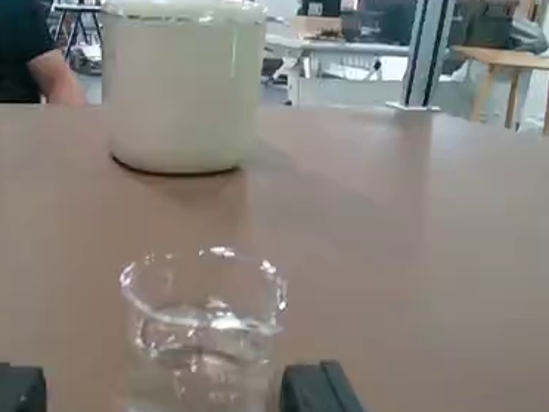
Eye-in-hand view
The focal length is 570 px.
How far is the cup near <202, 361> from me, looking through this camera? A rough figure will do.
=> 17 cm
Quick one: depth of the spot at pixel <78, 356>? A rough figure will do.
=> 22 cm
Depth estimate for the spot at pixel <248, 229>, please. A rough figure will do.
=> 37 cm
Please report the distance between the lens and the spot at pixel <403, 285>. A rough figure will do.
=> 32 cm
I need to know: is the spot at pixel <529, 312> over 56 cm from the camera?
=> No
